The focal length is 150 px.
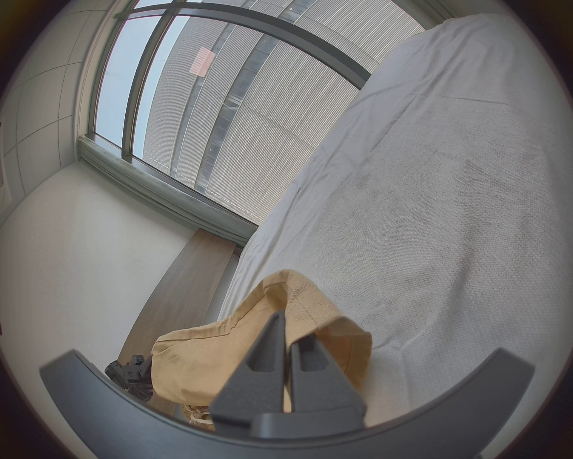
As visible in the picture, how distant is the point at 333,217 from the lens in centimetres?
29.5

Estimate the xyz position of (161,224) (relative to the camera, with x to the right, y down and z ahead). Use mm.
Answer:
(-1161, -53, 1199)

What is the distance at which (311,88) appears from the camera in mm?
748

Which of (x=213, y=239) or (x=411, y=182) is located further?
(x=213, y=239)

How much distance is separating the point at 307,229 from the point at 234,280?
33.39 inches

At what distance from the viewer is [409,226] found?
0.455ft

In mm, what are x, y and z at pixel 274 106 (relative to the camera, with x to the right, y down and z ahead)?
(-77, -800, 837)

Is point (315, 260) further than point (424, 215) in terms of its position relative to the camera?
Yes

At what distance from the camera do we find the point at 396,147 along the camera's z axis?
0.204 m

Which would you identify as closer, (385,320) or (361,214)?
(385,320)

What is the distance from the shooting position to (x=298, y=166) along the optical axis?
1.053 meters

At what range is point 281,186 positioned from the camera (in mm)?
1155

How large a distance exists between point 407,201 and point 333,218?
0.150 metres

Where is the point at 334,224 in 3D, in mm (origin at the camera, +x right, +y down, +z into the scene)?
(90, -10, 283)

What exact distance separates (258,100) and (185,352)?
1211 millimetres

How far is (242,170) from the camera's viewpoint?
1117mm

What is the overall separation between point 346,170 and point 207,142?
112.7 centimetres

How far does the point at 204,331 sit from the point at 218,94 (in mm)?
1291

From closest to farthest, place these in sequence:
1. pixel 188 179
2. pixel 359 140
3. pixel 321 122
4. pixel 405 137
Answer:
pixel 405 137 < pixel 359 140 < pixel 321 122 < pixel 188 179

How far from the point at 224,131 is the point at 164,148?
2.083 feet

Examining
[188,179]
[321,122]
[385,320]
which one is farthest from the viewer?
[188,179]

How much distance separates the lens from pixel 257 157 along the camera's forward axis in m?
1.049

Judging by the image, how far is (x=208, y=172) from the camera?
3.759ft
